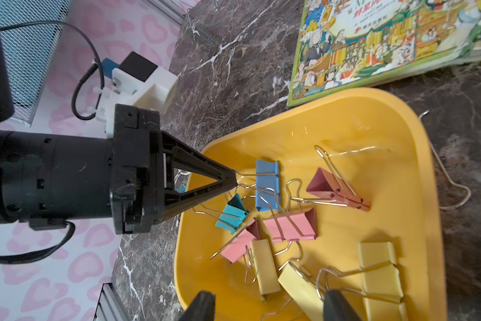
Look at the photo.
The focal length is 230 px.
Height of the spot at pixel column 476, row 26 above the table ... 0.02 m
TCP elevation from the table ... 0.12 m
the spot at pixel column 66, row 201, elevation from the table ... 0.18 m
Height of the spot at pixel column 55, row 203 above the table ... 0.18 m
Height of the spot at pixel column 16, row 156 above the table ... 0.21 m
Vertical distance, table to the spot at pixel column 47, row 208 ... 0.19 m
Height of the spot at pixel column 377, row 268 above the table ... 0.02 m
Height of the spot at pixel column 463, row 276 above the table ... 0.00 m
